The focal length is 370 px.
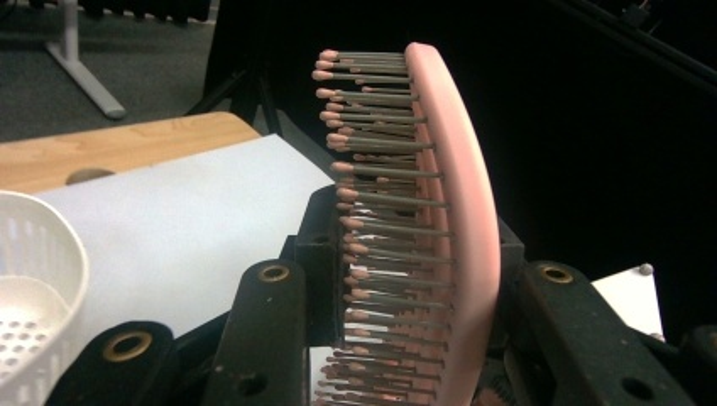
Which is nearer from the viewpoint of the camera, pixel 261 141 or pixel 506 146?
pixel 261 141

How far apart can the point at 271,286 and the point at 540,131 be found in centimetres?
103.0

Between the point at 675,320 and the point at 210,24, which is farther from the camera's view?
the point at 210,24

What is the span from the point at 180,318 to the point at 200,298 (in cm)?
2.4

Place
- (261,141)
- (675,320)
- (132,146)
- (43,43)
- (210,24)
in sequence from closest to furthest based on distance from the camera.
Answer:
(132,146) → (261,141) → (675,320) → (43,43) → (210,24)

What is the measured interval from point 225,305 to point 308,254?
27.7 cm

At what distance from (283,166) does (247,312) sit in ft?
1.515

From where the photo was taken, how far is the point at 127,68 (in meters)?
1.690

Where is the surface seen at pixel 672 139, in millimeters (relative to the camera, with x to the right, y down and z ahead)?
(699, -142, 812)

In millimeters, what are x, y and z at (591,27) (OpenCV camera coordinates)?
(538, -406, 842)

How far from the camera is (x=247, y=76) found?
1419 millimetres

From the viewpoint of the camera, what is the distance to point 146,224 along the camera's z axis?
349 millimetres

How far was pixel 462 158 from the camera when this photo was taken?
0.245 feet

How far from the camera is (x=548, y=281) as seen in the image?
0.070m

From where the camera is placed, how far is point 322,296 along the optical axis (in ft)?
0.264

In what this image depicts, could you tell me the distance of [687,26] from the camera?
0.792 m

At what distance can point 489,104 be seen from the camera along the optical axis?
3.300 ft
